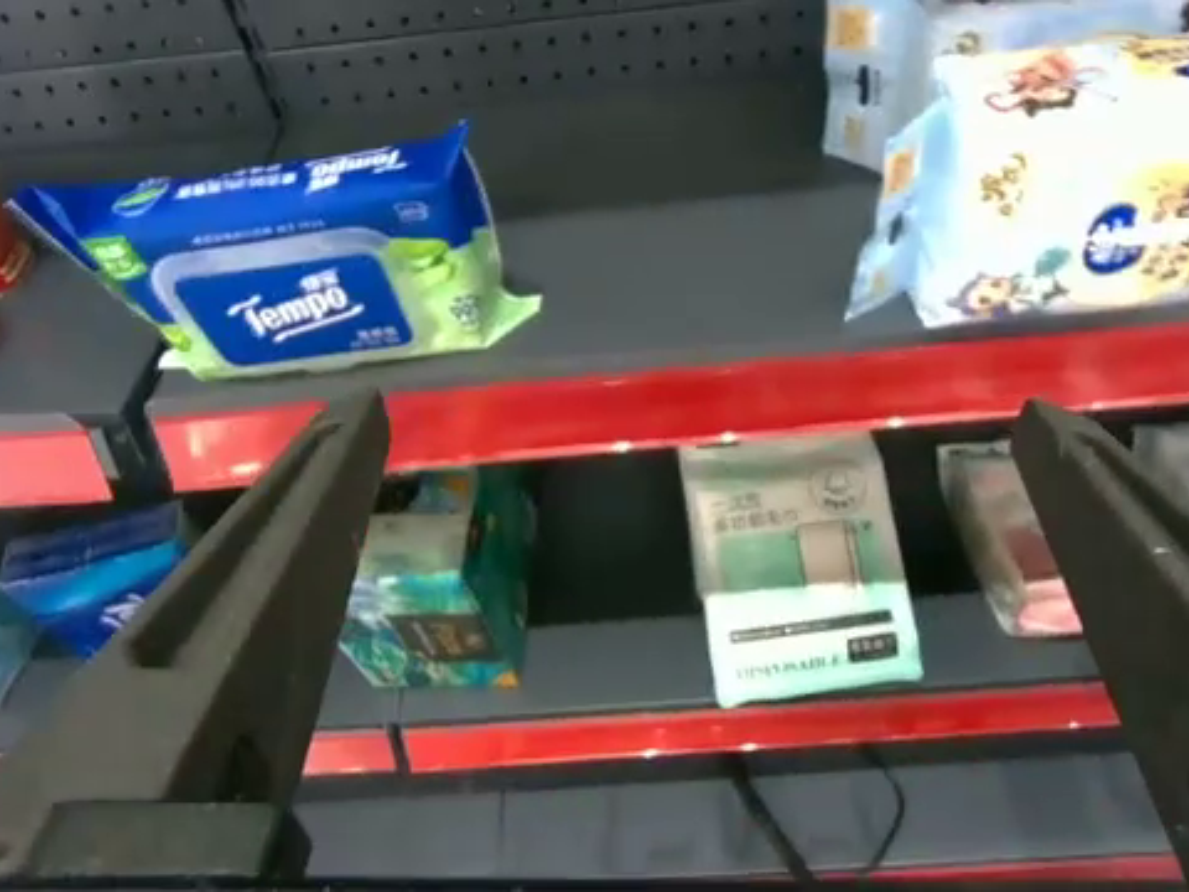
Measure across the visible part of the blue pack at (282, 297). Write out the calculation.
Actual size: about 9.7 cm
Opposite edges: (264, 168), (293, 371)
Apparent size = sqrt((293 - 264)^2 + (371 - 168)^2) = 205 px
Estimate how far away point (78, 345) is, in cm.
42.9
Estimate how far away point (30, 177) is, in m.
0.56
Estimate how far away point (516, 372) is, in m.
0.40
